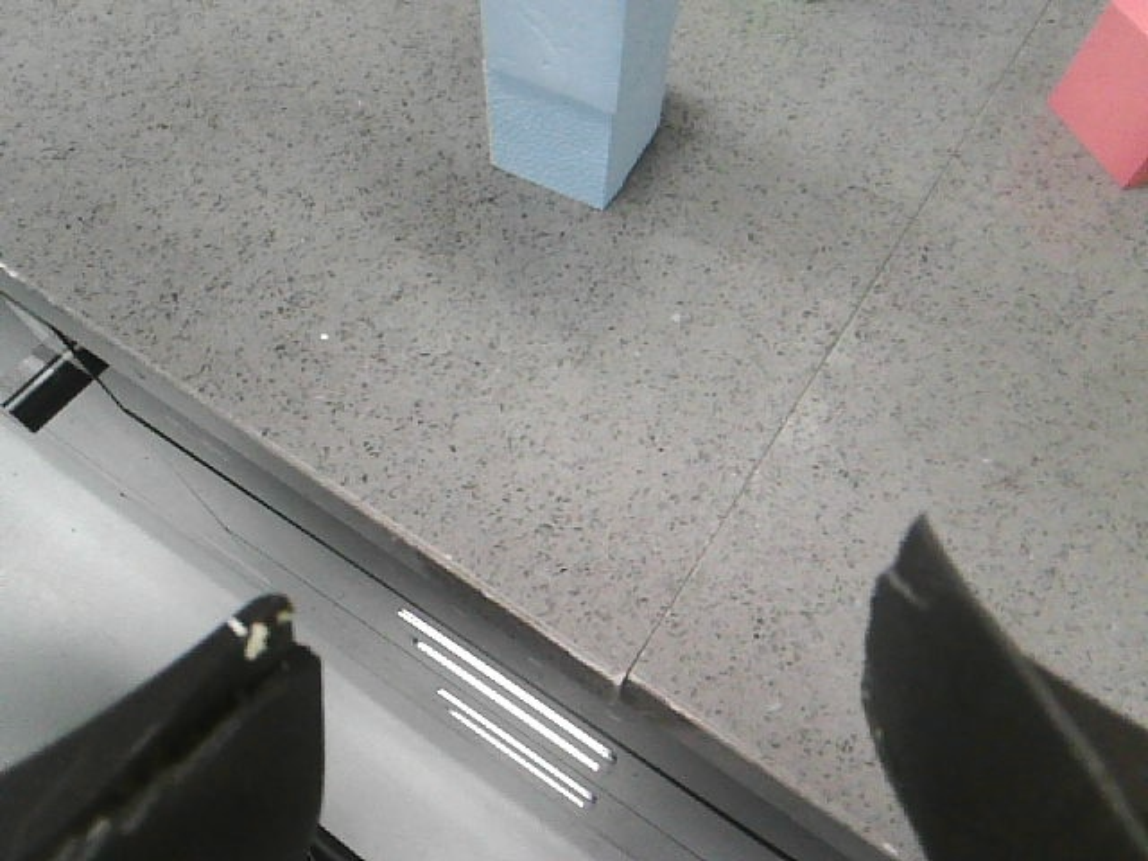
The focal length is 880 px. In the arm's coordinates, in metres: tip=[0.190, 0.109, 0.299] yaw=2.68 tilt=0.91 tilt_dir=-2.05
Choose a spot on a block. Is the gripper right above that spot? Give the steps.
Block: at (1098, 97)
Going straight down, the gripper lands at: (579, 830)
Error right in the picture ≈ 0.248 m
Error up in the picture ≈ 0.304 m
Picture right, in the arm's axes = (cos(yaw), sin(yaw)) = (cos(2.68), sin(2.68)) = (-0.895, 0.445)
Picture up, in the arm's axes = (-sin(yaw), cos(yaw)) = (-0.445, -0.895)
Move = error right × picture right + error up × picture up = 0.248 × (-0.895, 0.445) + 0.304 × (-0.445, -0.895) = (-0.357, -0.162) m
Goal = tip + move = (0.190, 0.109) + (-0.357, -0.162) = (-0.167, -0.053) m
Length of the move = √((-0.357)² + (-0.162)²) = 0.392 m
Lined up (within 0.02 m)? 0.392 ≥ 0.02, so no
